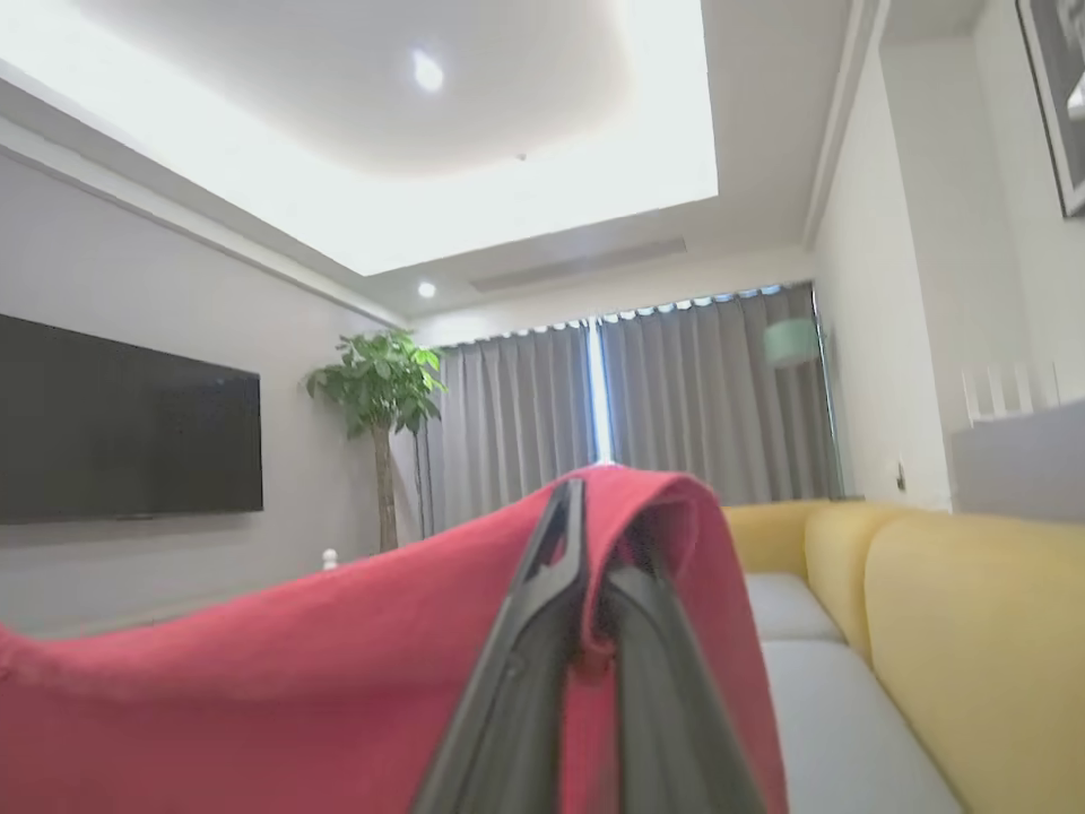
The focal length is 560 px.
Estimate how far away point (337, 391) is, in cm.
331.2
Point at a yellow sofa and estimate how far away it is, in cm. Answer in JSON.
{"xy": [1050, 655], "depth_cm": 55.2}
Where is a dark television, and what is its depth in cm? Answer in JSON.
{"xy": [102, 417], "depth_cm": 207.9}
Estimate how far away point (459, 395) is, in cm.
418.1
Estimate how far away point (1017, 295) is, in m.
1.592
